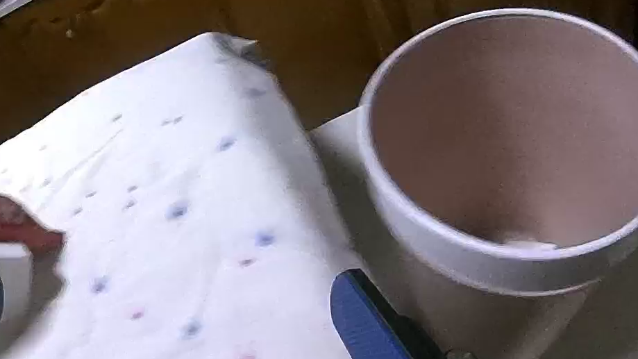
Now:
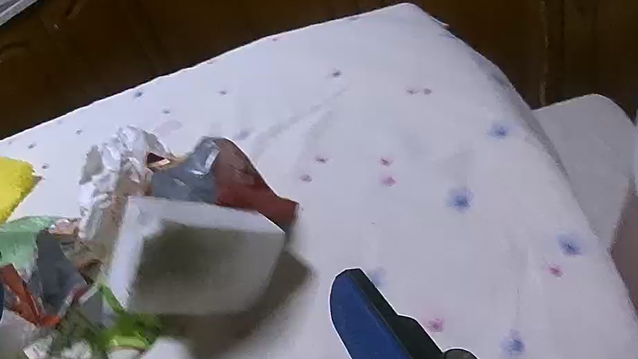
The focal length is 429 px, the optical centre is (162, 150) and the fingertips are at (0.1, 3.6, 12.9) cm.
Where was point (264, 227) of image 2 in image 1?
[14, 253]
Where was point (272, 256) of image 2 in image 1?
[26, 274]
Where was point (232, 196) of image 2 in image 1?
out of view
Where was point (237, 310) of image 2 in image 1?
[13, 315]
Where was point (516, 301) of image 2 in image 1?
[203, 290]
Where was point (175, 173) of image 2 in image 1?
out of view
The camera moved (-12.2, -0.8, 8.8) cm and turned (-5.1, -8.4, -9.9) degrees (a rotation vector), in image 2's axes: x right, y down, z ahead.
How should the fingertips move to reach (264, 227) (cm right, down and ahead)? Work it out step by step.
Same point in image 1: (14, 253)
Lens distortion: too large to triangulate
Depth ~ 20.8 cm
Right of the camera ~ 5.1 cm
Down from the camera ~ 3.8 cm
Offset = (right, down, depth) - fingertips = (5.1, 3.8, 20.8) - (0.1, 3.6, 12.9) = (5.0, 0.2, 7.9) cm
If I closed now, would that point be between the fingertips? no
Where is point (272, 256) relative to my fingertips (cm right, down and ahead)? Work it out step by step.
Same point in image 1: (26, 274)
Lens distortion: too large to triangulate
Depth ~ 21.1 cm
Right of the camera ~ 5.6 cm
Down from the camera ~ 5.4 cm
Offset = (right, down, depth) - fingertips = (5.6, 5.4, 21.1) - (0.1, 3.6, 12.9) = (5.5, 1.8, 8.2) cm
If I closed now, would that point be between the fingertips? no
